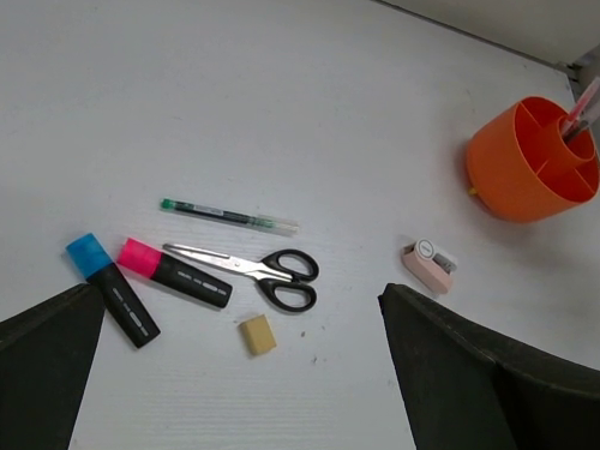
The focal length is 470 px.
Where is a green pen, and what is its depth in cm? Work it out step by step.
Pixel: (265, 223)
Opposite edges: (161, 203), (297, 230)
Size in the image = sqrt((297 - 161)^2 + (230 - 203)^2) = 139 px
Physical size ≈ 14.3 cm
Distance from the camera = focal length * physical size / size in the image = 470 * 14.3 / 139 = 48.4 cm
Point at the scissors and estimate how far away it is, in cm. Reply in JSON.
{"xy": [271, 276], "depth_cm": 46.0}
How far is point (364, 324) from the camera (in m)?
0.488
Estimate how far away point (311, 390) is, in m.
0.441
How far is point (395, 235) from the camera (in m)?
0.545
